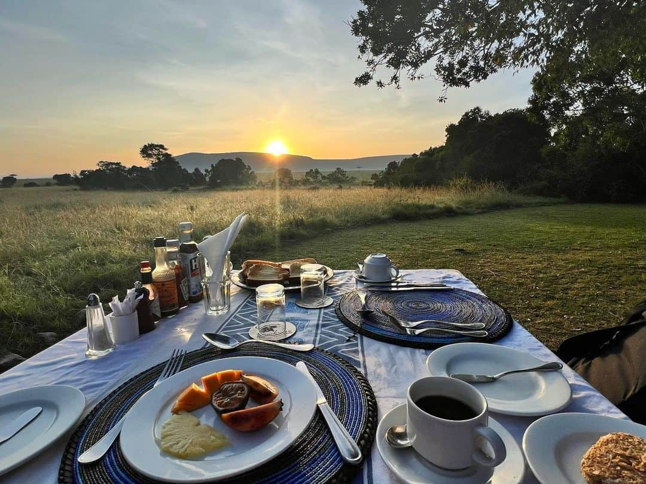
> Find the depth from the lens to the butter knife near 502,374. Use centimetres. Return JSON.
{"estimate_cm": 54.2}
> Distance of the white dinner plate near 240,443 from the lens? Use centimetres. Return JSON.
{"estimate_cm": 43.9}
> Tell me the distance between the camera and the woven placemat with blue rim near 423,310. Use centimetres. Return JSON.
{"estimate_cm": 79.7}
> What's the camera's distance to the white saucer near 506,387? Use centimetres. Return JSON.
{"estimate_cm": 53.5}
